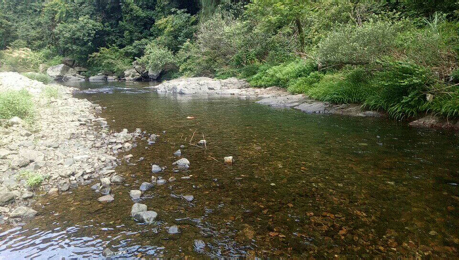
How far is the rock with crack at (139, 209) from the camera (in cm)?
387.9
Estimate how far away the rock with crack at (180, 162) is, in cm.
571.9
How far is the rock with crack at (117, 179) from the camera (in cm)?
489.1
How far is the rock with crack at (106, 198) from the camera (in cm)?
423.8
